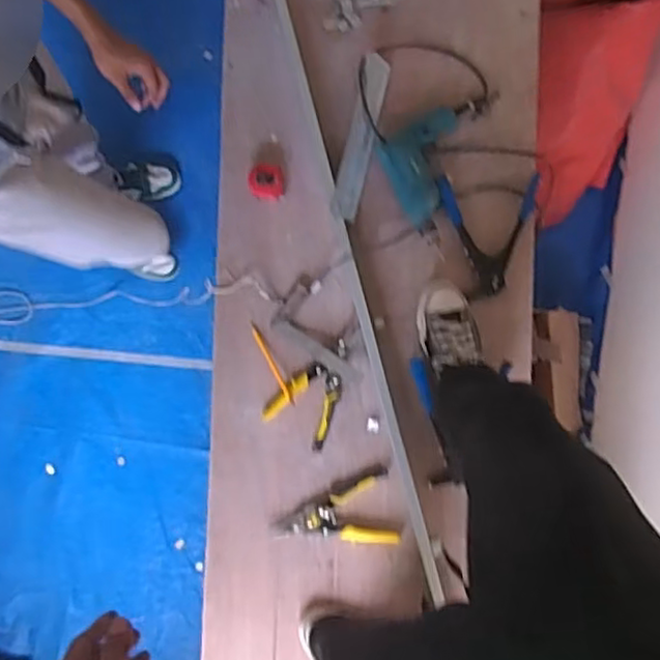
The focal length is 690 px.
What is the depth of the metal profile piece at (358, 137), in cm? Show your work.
Opposite edges: (379, 54), (343, 221)
Physical size across the view ≈ 31.7 cm
Size in the image = √((379 − 343)² + (221 − 54)²) = 171 px
Depth = focal length × physical size ÷ size in the image = 690 × 31.7 ÷ 171 = 127.9 cm
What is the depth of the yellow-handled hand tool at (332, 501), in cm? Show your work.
Opposite edges: (274, 528), (401, 529)
Physical size across the view ≈ 23.8 cm
Size in the image = √((401 − 274)² + (529 − 528)²) = 127 px
Depth = focal length × physical size ÷ size in the image = 690 × 23.8 ÷ 127 = 129.3 cm
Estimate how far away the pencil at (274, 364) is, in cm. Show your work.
Opposite edges: (252, 325), (293, 403)
Physical size across the view ≈ 16.5 cm
Size in the image = √((293 − 252)² + (403 − 325)²) = 88 px
Depth = focal length × physical size ÷ size in the image = 690 × 16.5 ÷ 88 = 129.4 cm
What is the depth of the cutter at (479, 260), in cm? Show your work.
Opposite edges: (534, 174), (471, 298)
Physical size across the view ≈ 26.3 cm
Size in the image = √((534 − 471)² + (298 − 174)²) = 139 px
Depth = focal length × physical size ÷ size in the image = 690 × 26.3 ÷ 139 = 130.6 cm
